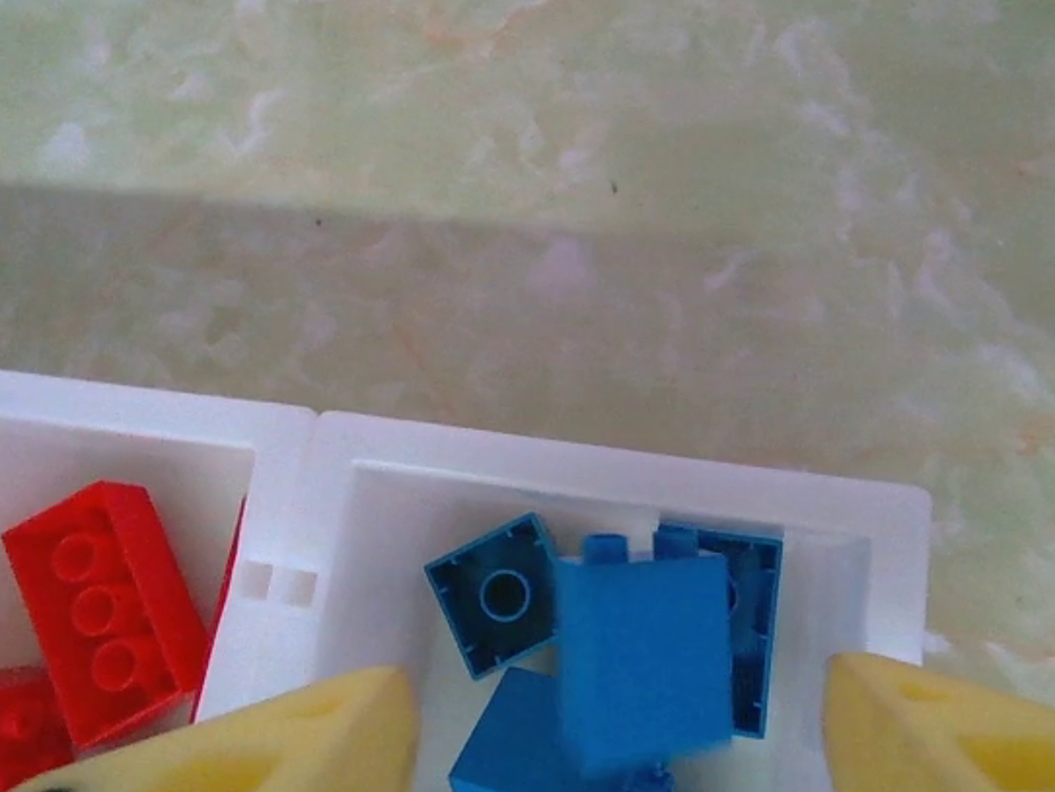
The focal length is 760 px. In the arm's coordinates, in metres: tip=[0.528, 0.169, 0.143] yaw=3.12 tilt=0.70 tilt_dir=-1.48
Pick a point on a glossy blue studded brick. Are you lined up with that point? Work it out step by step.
Glossy blue studded brick: pixel (756, 600)
Spot straight below the gripper: (658, 640)
Offset right in the image ≈ 0.026 m
Offset up in the image ≈ 0.011 m
Image right, in the arm's axes = (cos(yaw), sin(yaw)) = (cos(3.12), sin(3.12)) = (-1.000, 0.022)
Image up, in the arm's axes = (-sin(yaw), cos(yaw)) = (-0.022, -1.000)
Move = offset right · image right + offset up · image up = 0.026 · (-1.000, 0.022) + 0.011 · (-0.022, -1.000) = (-0.026, -0.010) m
New position = tip + move = (0.528, 0.169) + (-0.026, -0.010) = (0.502, 0.159) m
Length of the move = √((-0.026)² + (-0.010)²) = 0.028 m
Lined up (within 0.02 m)? 0.028 ≥ 0.02, so no
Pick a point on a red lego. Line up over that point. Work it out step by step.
Red lego: pixel (123, 641)
Spot straight below the gripper: (658, 640)
Offset right in the image ≈ -0.141 m
Offset up in the image ≈ 0.003 m
Image right, in the arm's axes = (cos(yaw), sin(yaw)) = (cos(3.12), sin(3.12)) = (-1.000, 0.022)
Image up, in the arm's axes = (-sin(yaw), cos(yaw)) = (-0.022, -1.000)
Move = offset right · image right + offset up · image up = -0.141 · (-1.000, 0.022) + 0.003 · (-0.022, -1.000) = (0.141, -0.006) m
New position = tip + move = (0.528, 0.169) + (0.141, -0.006) = (0.669, 0.163) m
Length of the move = √(0.141² + (-0.006)²) = 0.141 m
Lined up already (within 0.02 m)? 0.141 ≥ 0.02, so no
